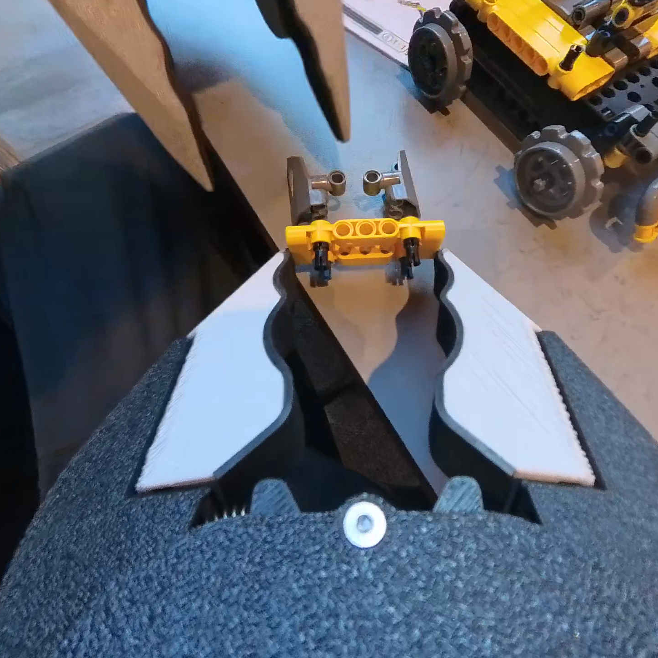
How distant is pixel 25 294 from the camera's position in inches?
10.18

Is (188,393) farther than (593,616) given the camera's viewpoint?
Yes

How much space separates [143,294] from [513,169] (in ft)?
0.796

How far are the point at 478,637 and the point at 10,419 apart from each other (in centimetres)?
26.6

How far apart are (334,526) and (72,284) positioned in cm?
27.0

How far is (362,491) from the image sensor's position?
0.510 feet

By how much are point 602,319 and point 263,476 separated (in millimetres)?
150

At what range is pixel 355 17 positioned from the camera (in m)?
0.193

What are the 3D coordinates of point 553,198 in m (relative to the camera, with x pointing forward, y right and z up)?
(0.141, 0.097, 0.056)

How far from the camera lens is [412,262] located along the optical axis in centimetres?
12.7

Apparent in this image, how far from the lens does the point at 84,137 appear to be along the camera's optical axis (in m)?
0.297

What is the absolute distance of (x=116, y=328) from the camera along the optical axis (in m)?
0.255

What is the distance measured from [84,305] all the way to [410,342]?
0.720 ft

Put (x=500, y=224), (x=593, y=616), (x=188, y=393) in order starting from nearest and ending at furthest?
(x=593, y=616)
(x=188, y=393)
(x=500, y=224)

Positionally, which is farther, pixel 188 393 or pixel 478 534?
pixel 188 393

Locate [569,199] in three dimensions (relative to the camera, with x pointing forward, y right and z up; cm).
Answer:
(13.3, 9.8, 5.3)

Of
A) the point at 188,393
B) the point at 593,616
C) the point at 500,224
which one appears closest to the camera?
the point at 593,616

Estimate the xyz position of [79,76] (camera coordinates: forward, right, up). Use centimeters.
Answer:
(109.8, -73.0, 75.8)

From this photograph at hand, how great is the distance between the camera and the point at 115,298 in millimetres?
259

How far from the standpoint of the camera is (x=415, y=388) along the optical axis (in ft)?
0.472

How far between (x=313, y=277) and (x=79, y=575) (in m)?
0.115

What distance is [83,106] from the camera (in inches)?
41.84
